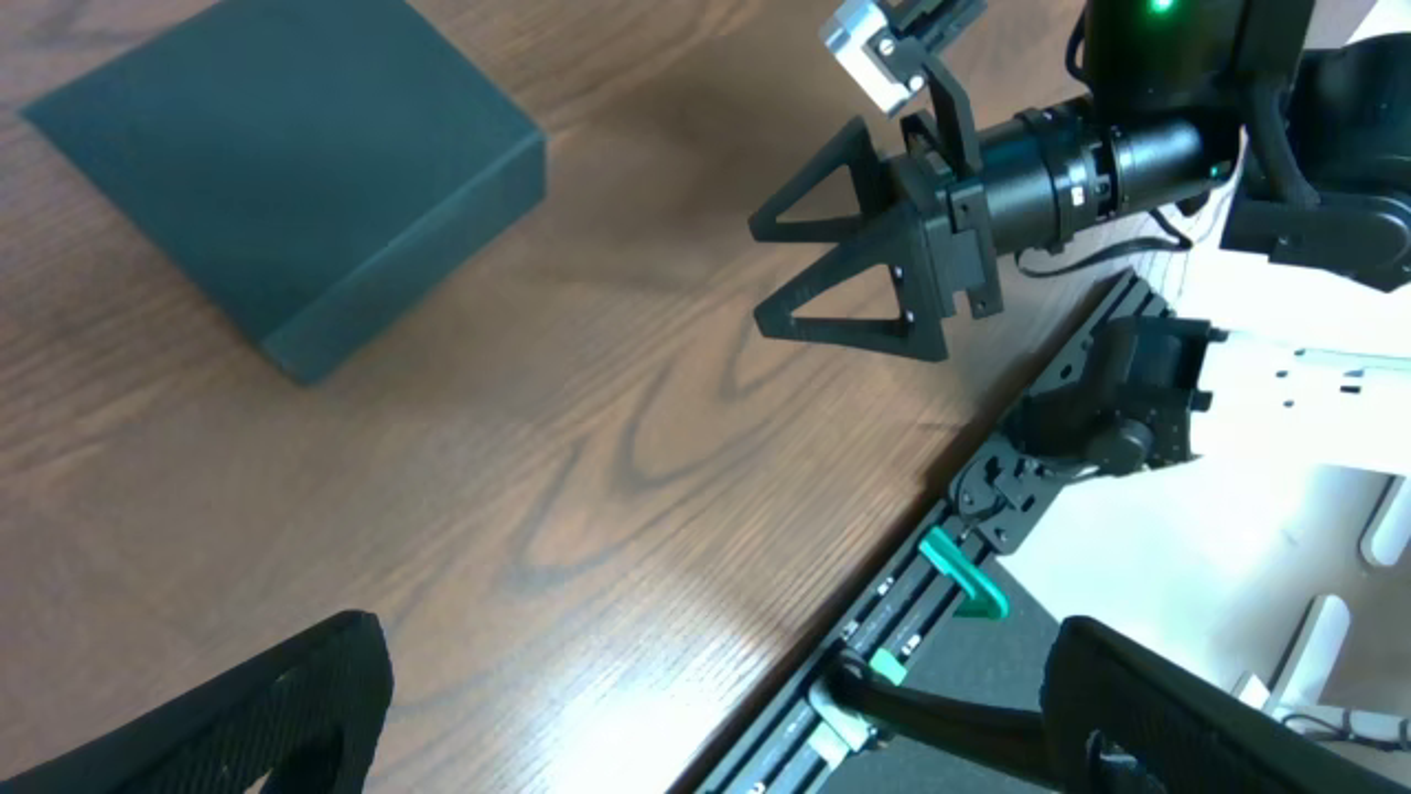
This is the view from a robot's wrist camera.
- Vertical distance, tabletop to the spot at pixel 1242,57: 33 centimetres
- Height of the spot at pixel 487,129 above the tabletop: 9 centimetres
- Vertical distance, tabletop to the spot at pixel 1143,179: 28 centimetres
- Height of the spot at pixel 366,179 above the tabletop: 9 centimetres
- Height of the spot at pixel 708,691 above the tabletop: 0 centimetres
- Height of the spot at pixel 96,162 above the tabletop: 9 centimetres
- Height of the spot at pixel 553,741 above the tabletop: 0 centimetres
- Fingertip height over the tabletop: 39 centimetres
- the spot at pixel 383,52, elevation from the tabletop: 9 centimetres
